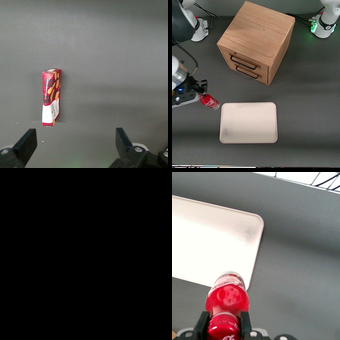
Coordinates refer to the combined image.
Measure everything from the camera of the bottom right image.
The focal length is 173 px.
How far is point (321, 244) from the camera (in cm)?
55.6
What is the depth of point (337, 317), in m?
0.559
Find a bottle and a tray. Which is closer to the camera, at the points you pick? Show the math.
Bottle: at (226, 297), depth ≈ 16.0 cm
Tray: at (199, 239), depth ≈ 57.8 cm
Comparison: 16.0 < 57.8
Closer: bottle
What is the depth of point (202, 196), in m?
0.575
